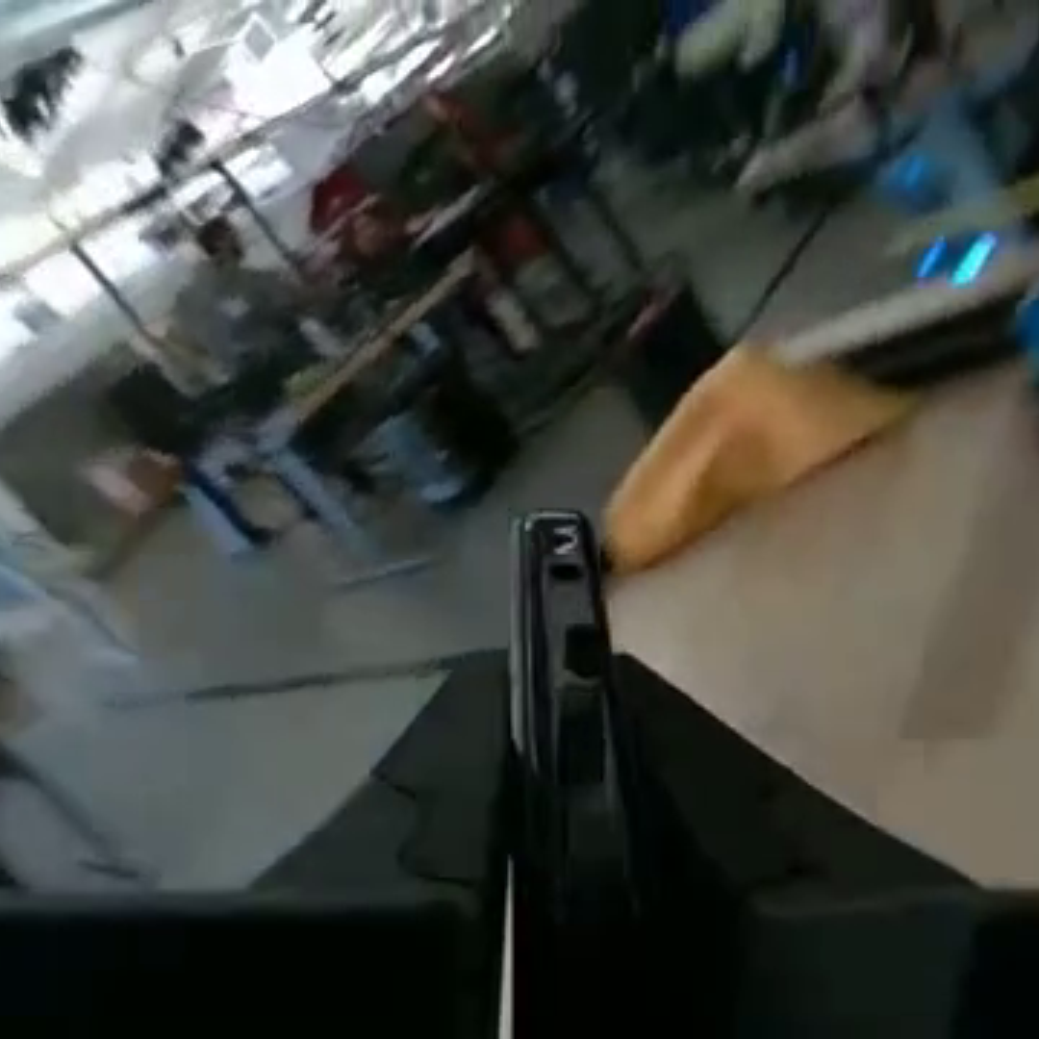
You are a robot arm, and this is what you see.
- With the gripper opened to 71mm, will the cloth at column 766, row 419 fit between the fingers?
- no
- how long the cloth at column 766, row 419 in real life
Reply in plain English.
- 191mm end to end.
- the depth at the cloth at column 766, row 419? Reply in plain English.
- I'd estimate 657mm.
